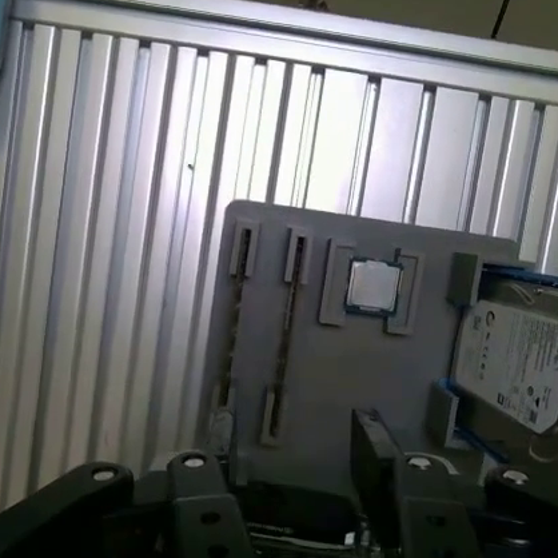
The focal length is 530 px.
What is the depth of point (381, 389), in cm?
37.0
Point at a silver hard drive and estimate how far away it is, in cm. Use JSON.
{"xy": [531, 365], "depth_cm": 27.6}
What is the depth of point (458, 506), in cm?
9.2
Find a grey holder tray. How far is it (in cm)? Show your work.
Location: (346, 365)
Opposite edges: (210, 335), (448, 369)
Size in pixels = √((448 − 210)² + (369 − 335)²) = 240 px
True size ≈ 16.8 cm
Distance from the camera = focal length × true size ÷ size in pixels = 530 × 16.8 ÷ 240 = 37.1 cm
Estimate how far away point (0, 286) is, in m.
0.369
